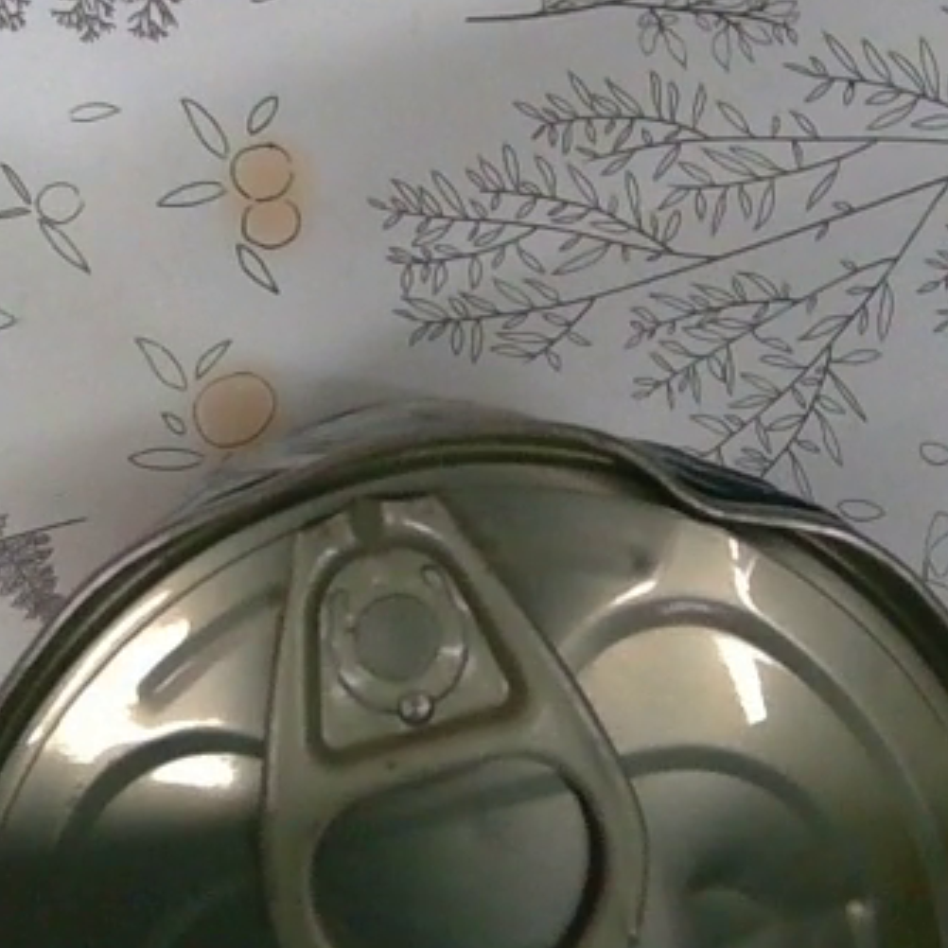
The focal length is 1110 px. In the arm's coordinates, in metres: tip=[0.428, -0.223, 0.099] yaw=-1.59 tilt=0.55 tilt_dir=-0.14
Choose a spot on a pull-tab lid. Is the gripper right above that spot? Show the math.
Pull-tab lid: pixel (478, 773)
Going straight down, the gripper lands at: (419, 749)
Error right in the image ≈ 0.002 m
Error up in the image ≈ 0.006 m (measured in the arm's xy plane; from this camera angle, the point appears below the landing spot)
Image right, in the arm's axes = (cos(yaw), sin(yaw)) = (cos(-1.59), sin(-1.59)) = (-0.019, -1.000)
Image up, in the arm's axes = (-sin(yaw), cos(yaw)) = (1.000, -0.019)
Move = error right · image right + error up · image up = 0.002 · (-0.019, -1.000) + 0.006 · (1.000, -0.019) = (0.006, -0.002) m
Goal = tip + move = (0.428, -0.223) + (0.006, -0.002) = (0.434, -0.225) m
Distance to move = √(0.006² + (-0.002)²) = 0.006 m
Lined up (within 0.02 m)? 0.006 < 0.02, so yes
